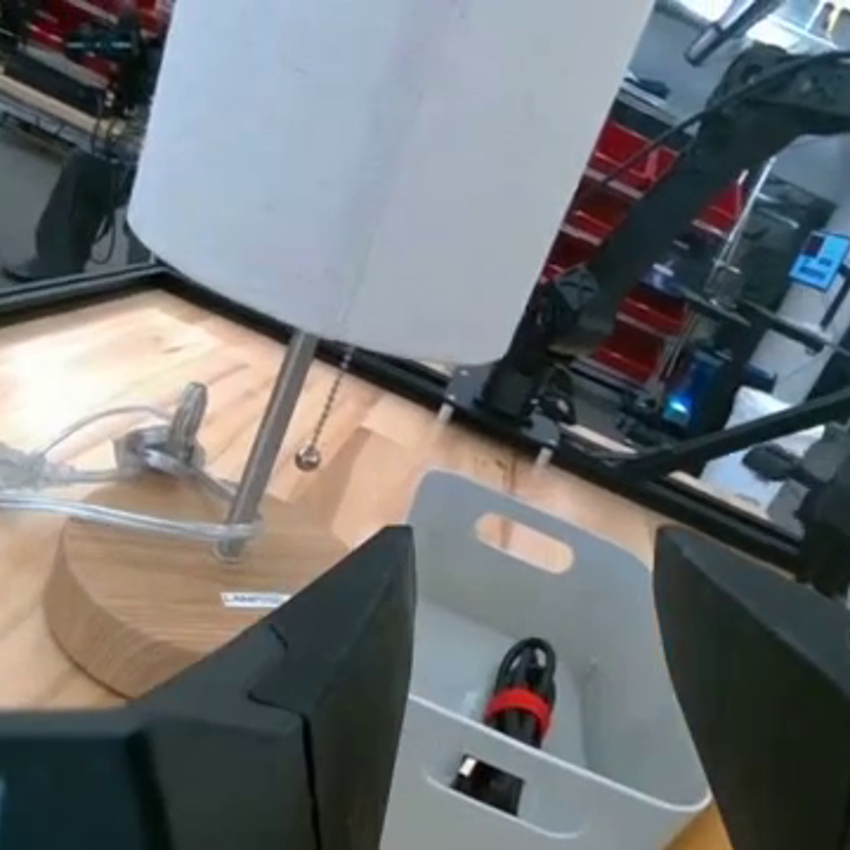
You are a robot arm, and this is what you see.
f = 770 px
1. The grey bin seen at (537, 688): nearer than 5 in to the end effector's fingertips?
no
